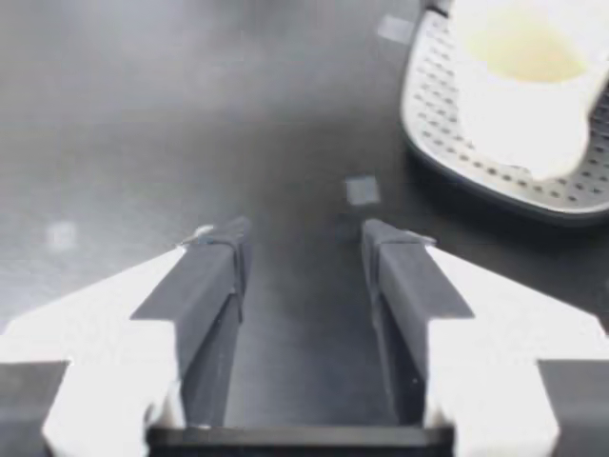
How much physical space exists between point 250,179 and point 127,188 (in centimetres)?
9.1

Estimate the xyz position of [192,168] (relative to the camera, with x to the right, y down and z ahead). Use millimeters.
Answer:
(-78, -50, 433)

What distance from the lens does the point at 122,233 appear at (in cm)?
42.1

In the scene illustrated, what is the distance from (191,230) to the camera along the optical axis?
0.41 metres

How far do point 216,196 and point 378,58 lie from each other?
0.15 m

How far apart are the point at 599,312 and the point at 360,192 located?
0.523ft

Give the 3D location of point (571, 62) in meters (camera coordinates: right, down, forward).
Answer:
(0.148, -0.096, 0.331)

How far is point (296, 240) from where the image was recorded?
0.40 m

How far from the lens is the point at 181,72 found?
0.47m

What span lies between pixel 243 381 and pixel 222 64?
0.24 m

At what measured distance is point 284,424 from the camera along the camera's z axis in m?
0.35

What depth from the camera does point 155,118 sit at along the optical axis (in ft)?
1.50

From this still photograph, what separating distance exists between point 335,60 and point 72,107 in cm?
20.9

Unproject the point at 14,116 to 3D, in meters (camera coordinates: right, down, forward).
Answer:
(-0.230, -0.097, 0.485)

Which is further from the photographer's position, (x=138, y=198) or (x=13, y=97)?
(x=13, y=97)

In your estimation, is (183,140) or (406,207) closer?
(406,207)

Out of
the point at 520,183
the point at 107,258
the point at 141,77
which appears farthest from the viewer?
the point at 141,77

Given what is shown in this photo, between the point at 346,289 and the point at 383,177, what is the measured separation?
82mm

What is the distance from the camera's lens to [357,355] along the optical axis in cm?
35.8

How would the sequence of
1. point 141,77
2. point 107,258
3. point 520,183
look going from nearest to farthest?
point 520,183 < point 107,258 < point 141,77

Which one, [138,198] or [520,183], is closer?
[520,183]

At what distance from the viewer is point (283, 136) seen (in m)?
0.43

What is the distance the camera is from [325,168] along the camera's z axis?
0.41m
